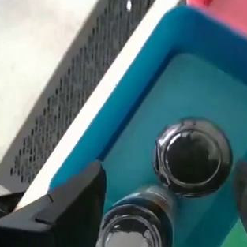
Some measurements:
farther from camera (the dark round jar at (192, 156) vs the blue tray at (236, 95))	the blue tray
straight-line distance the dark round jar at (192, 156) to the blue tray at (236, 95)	5 inches
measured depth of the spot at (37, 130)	24 inches
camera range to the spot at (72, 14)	48 inches
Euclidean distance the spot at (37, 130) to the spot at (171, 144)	20 inches
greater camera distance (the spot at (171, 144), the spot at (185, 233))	the spot at (185, 233)
